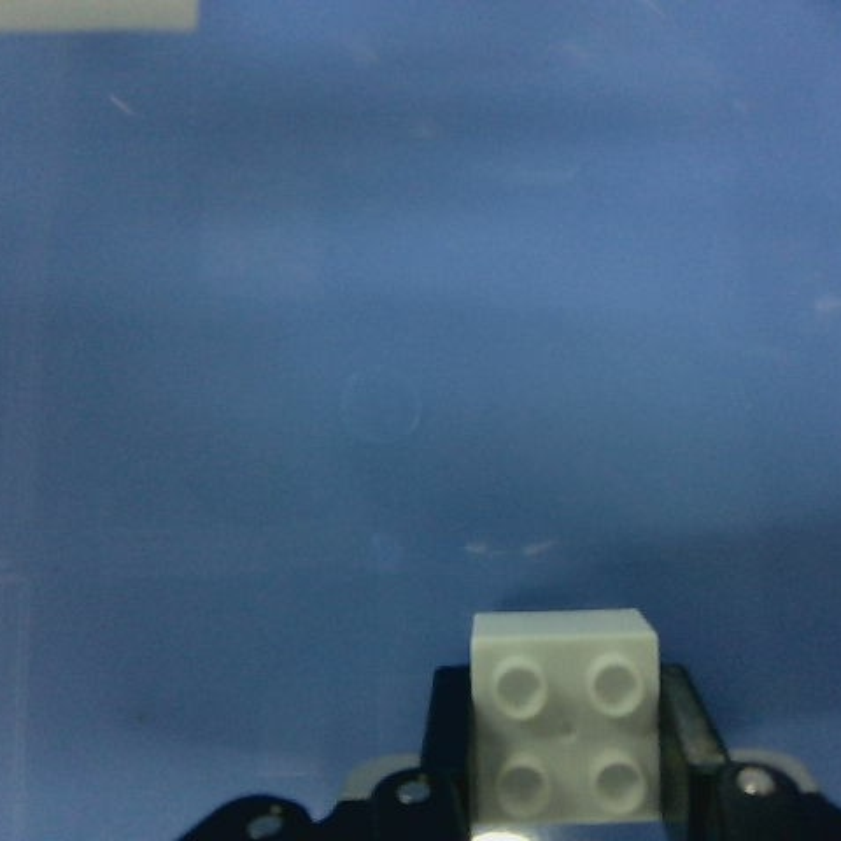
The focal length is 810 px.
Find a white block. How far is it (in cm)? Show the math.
Pixel: (565, 678)
Endpoints: (476, 718), (656, 715)
Apparent size = sqrt((656 - 476)^2 + (718 - 715)^2) = 180 px
Actual size: about 3.0 cm
Distance from the camera = focal length * actual size / apparent size = 810 * 3.0 / 180 = 13.5 cm
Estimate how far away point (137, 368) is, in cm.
16.1
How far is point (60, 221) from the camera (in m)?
0.163
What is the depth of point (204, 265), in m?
0.164
